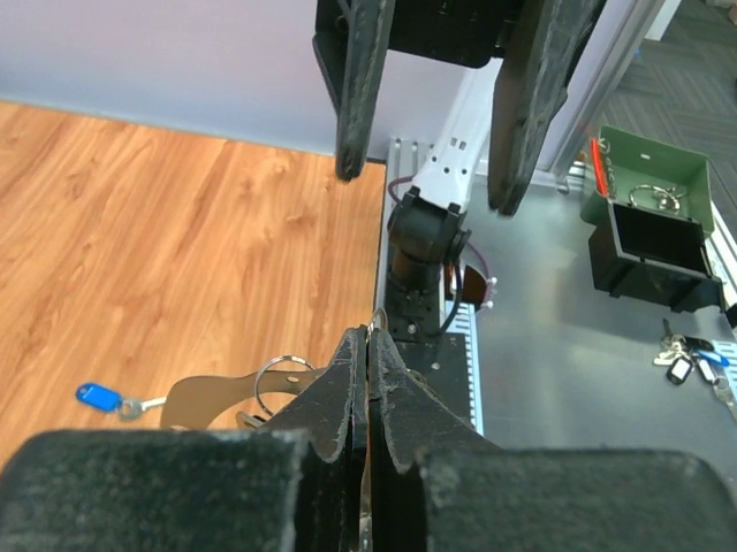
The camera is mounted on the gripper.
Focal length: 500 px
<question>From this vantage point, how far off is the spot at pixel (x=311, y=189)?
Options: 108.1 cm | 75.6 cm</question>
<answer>75.6 cm</answer>
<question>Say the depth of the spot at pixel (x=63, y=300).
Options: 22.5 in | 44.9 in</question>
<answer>22.5 in</answer>
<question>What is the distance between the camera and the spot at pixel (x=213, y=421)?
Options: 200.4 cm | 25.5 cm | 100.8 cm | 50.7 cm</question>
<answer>50.7 cm</answer>
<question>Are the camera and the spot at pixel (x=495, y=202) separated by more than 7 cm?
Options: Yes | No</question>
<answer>Yes</answer>
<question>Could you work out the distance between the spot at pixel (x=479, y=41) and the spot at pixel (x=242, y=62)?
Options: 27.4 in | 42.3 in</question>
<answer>27.4 in</answer>
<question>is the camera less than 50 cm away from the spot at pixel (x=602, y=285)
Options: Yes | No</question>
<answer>No</answer>
